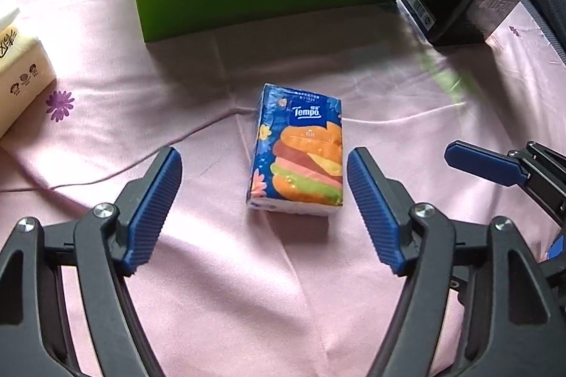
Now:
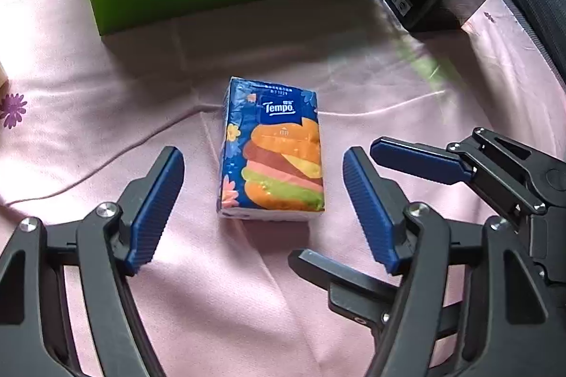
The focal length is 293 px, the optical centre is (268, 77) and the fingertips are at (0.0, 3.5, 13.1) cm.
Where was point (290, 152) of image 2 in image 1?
[315, 151]
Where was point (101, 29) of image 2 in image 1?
[146, 37]
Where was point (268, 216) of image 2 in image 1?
[292, 209]
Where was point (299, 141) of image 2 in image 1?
[323, 142]
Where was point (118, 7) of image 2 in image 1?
[162, 17]
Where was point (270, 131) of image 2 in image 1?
[298, 132]
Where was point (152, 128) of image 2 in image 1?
[192, 126]
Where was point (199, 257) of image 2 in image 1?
[227, 243]
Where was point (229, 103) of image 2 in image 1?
[263, 106]
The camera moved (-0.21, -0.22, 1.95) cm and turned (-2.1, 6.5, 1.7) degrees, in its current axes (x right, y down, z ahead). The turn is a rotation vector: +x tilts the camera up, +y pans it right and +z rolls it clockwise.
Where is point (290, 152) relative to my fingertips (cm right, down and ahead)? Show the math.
Same point in image 1: (315, 151)
Lens distortion: small
Without the rotation = (315, 151) rotated by (2.1, -6.5, -1.7) degrees = (283, 138)
Disparity in y = 138 - 152 = -14 px
Pixels from centre = 138 - 77 = 61 px
Depth = (focal length × move down - pixels from centre × move ahead) / disparity = (293 × (-0.22) - 61 × 1.95) / (-14) = (-64.46 - 118.95) / (-14) = -183.41 / (-14) = 13.1 cm
Right of the camera = (x - centre x) × depth / focal length = (290 - 268) × 13.1 / 293 = 1.0 cm
Down from the camera = (y - centre y) × depth / focal length = (152 - 77) × 13.1 / 293 = 3.4 cm
Offset = (right, down, depth) - fingertips = (1.0, 3.4, 13.1) - (0.0, 3.5, 13.1) = (1.0, -0.1, 0.0) cm
Between the fingers? yes
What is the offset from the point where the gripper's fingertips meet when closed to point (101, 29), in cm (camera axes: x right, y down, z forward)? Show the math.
Same point in image 1: (146, 37)
Lens distortion: too large to triangulate
Estimated depth ≈ 17.5 cm
Right of the camera ≈ -11.4 cm
Down from the camera ≈ -3.3 cm
Offset = (right, down, depth) - fingertips = (-11.4, -3.3, 17.5) - (0.0, 3.5, 13.1) = (-11.4, -6.8, 4.4) cm
Between the fingers? no
